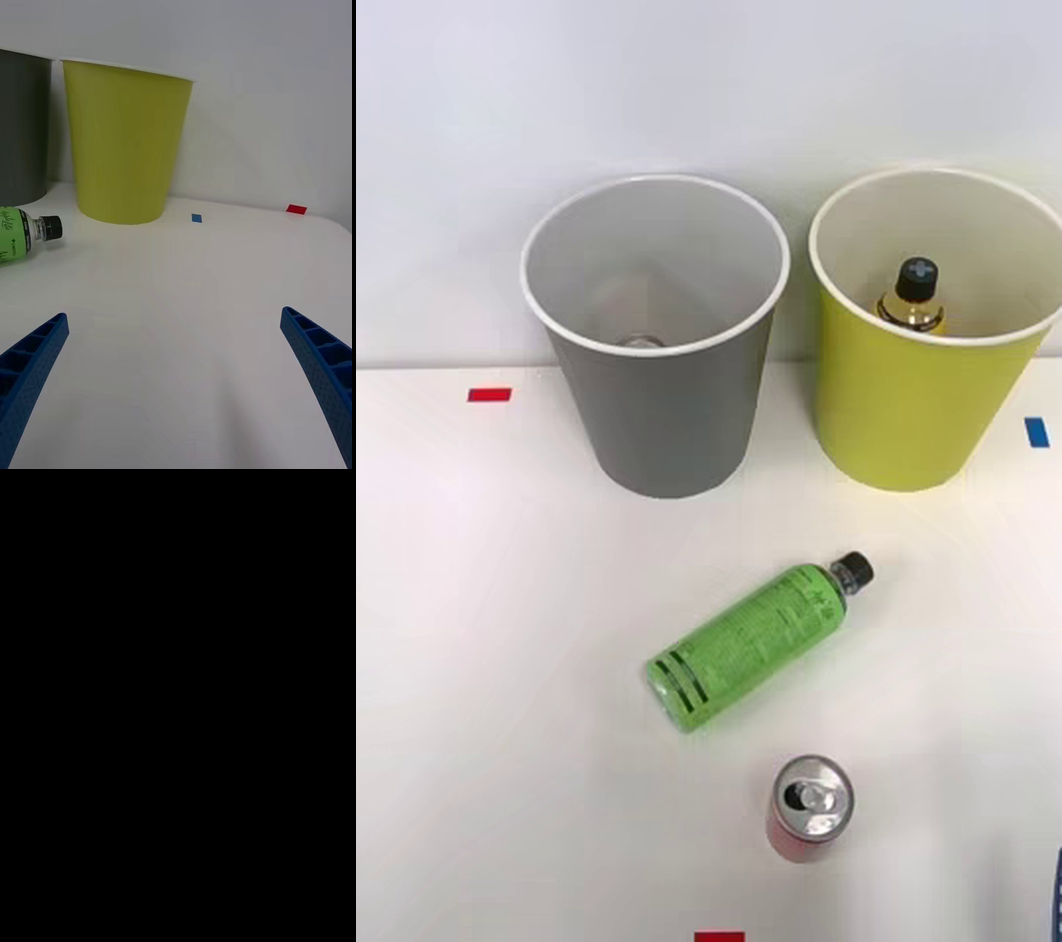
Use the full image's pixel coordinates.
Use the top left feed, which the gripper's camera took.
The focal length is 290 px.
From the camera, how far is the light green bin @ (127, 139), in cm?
40.6
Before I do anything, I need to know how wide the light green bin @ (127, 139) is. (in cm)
16.9
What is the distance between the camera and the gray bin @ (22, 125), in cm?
42.7
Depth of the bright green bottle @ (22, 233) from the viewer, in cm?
32.5
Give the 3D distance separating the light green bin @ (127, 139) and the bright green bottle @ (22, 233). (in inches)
7.4
